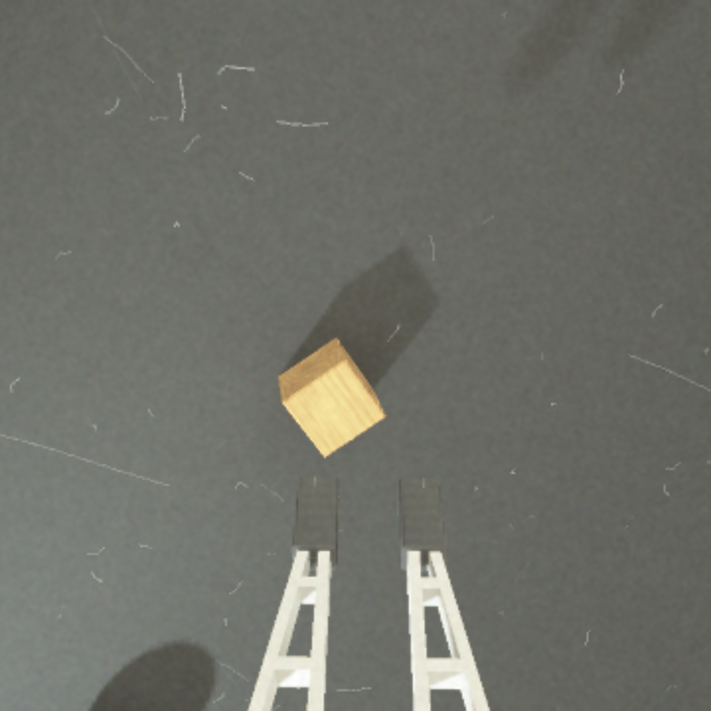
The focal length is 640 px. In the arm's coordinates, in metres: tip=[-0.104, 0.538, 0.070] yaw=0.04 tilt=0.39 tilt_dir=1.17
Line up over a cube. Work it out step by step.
Cube: pixel (330, 397)
Going straight down, the gripper lands at: (340, 405)
Error right in the picture: about -0.003 m
Error up in the picture: about 0.003 m
Picture right, in the arm's axes = (cos(yaw), sin(yaw)) = (cos(0.04), sin(0.04)) = (0.999, 0.040)
Picture up, in the arm's axes = (-sin(yaw), cos(yaw)) = (-0.040, 0.999)
Move = error right * picture right + error up * picture up = -0.003 * (0.999, 0.040) + 0.003 * (-0.040, 0.999) = (-0.003, 0.003) m
New position = tip + move = (-0.104, 0.538) + (-0.003, 0.003) = (-0.107, 0.541) m
Distance to move = sqrt((-0.003)^2 + 0.003^2) = 0.004 m
Lined up before moving (within 0.02 m)? 0.004 < 0.02, so yes
